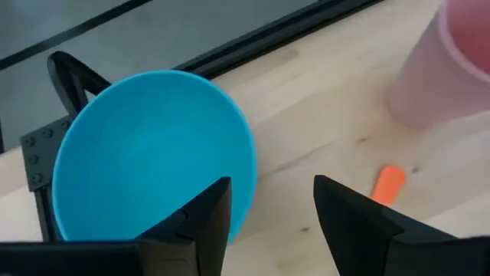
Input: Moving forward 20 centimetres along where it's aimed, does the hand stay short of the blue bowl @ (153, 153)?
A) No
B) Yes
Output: A
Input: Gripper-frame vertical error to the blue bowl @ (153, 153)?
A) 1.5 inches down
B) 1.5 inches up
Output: A
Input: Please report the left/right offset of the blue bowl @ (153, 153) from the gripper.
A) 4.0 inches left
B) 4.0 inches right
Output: A
